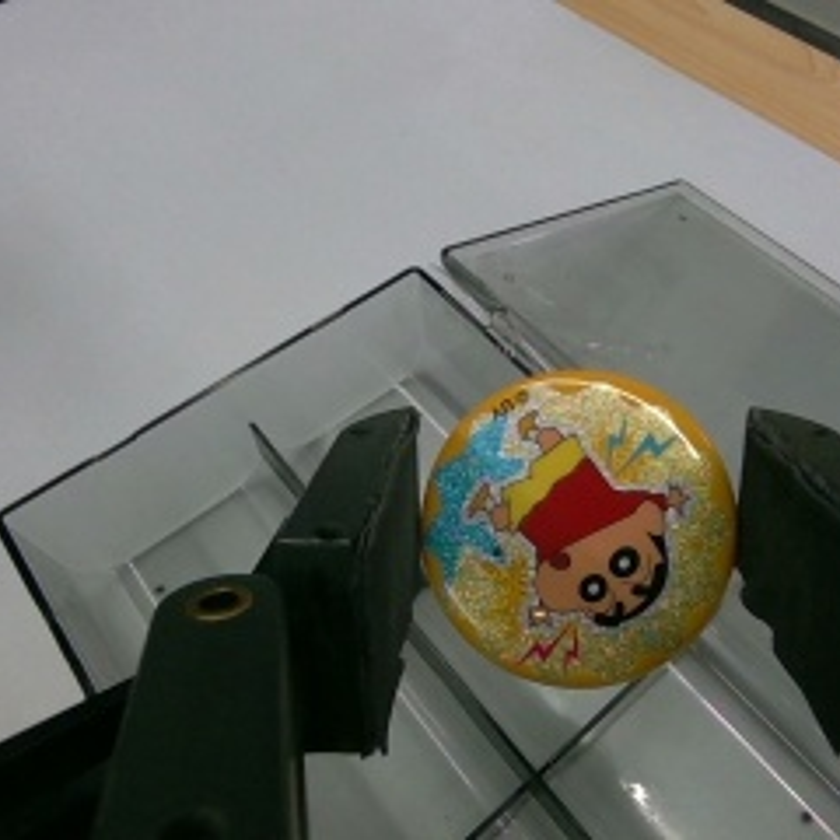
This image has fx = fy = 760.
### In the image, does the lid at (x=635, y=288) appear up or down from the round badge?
up

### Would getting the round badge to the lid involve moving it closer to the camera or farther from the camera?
farther

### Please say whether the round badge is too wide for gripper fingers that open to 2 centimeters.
Yep.

